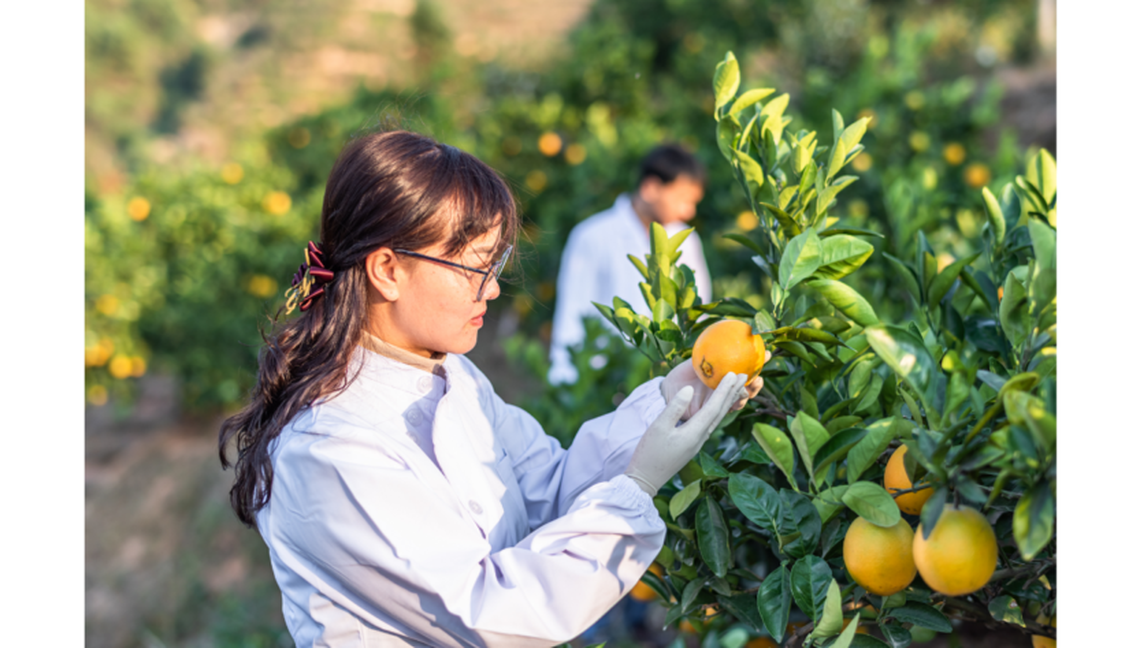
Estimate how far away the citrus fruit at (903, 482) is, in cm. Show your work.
Endpoints: (888, 459), (920, 511)
True span ~ 7.2 cm
Span in pixels = sqrt((920 - 888)**2 + (511 - 459)**2) = 61 px
Focal length ~ 750 px
Depth = focal length * true span / span in pixels = 750 * 7.2 / 61 = 88.5 cm
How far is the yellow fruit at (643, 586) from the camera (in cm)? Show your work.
Endpoints: (660, 566), (634, 599)
True span ~ 8.9 cm
Span in pixels = sqrt((660 - 634)**2 + (599 - 566)**2) = 42 px
Depth = focal length * true span / span in pixels = 750 * 8.9 / 42 = 158.9 cm
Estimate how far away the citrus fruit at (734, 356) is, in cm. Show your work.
Endpoints: (691, 354), (766, 354)
True span ~ 9.3 cm
Span in pixels = 766 - 691 = 75 px
Depth = focal length * true span / span in pixels = 750 * 9.3 / 75 = 93.0 cm
